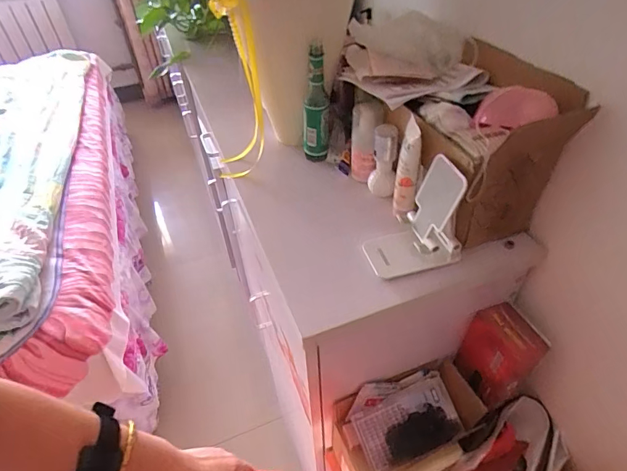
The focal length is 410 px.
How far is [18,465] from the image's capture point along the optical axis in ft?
1.08

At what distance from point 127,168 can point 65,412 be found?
1.78m

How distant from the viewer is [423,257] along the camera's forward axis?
0.48 meters

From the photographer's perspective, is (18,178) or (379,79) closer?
(379,79)

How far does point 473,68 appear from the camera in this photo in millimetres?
522

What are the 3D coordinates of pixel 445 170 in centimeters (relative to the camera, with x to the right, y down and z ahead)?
(14.5, -7.2, 44.8)

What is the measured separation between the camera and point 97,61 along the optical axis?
7.371 ft

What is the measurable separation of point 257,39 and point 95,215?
2.628ft

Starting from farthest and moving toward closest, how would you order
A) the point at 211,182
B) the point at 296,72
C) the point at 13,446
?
the point at 211,182 > the point at 296,72 > the point at 13,446

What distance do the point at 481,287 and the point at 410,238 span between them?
0.402ft

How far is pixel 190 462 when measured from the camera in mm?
408

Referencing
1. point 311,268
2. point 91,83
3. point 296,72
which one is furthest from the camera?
point 91,83

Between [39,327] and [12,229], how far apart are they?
33.0cm

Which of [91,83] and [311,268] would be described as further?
[91,83]

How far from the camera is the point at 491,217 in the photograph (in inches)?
19.00

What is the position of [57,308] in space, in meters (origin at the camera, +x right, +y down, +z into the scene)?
(-0.590, 0.168, 0.939)

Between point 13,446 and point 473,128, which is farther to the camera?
point 473,128

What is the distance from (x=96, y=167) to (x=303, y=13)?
1.07m

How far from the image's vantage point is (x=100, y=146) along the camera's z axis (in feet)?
5.13

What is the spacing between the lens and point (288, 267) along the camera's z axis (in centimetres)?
85.6

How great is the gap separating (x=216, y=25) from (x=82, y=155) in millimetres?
706

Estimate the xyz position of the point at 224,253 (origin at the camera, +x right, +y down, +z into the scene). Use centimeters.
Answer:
(-39.7, 8.1, 181.8)

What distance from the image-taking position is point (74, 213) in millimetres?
1223
